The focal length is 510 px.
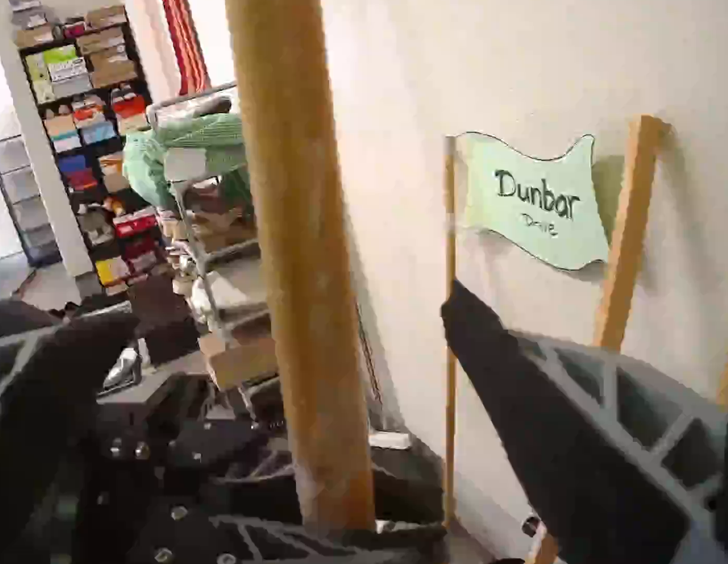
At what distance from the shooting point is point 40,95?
290.4 cm

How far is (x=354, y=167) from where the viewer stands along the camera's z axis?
987mm

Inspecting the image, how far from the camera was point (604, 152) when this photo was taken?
0.51m

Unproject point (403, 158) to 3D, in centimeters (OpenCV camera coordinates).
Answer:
(7.0, -19.8, 82.6)

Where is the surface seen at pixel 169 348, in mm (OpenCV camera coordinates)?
(-936, 346, 2427)

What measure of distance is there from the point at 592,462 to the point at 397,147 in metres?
0.79

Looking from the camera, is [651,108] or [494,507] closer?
[651,108]

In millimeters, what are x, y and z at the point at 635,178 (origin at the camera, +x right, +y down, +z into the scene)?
(249, -89, 461)

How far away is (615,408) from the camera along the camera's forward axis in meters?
0.09

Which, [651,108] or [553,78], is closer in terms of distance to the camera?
[651,108]

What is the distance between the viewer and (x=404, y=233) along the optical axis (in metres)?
0.91

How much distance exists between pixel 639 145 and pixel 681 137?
0.04 m

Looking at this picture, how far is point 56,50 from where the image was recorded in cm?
287.1

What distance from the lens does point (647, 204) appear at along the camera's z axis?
46.2cm

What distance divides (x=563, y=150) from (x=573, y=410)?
1.734ft

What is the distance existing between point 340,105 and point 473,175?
0.38 meters

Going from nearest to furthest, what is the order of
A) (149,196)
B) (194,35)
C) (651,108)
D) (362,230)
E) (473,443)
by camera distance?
(651,108) < (473,443) < (362,230) < (149,196) < (194,35)

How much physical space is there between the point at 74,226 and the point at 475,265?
11.019 feet

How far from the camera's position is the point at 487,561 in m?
1.11

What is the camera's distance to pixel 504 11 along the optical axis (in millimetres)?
535

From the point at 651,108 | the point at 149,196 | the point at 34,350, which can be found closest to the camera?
the point at 34,350

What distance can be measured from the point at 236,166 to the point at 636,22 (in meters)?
0.90
